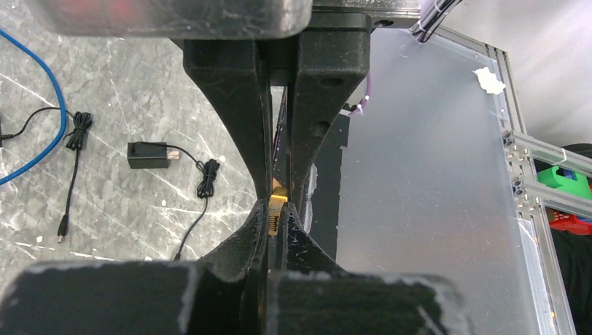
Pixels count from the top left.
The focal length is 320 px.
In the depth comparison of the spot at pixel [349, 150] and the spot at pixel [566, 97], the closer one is the spot at pixel [349, 150].
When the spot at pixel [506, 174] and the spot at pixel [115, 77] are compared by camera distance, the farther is the spot at pixel [506, 174].
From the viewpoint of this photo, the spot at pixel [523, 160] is 706 mm away.
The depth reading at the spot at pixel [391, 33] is 738 mm.
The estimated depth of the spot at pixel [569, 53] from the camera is 1029 mm.
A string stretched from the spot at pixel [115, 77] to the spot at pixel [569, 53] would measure 1307 mm.
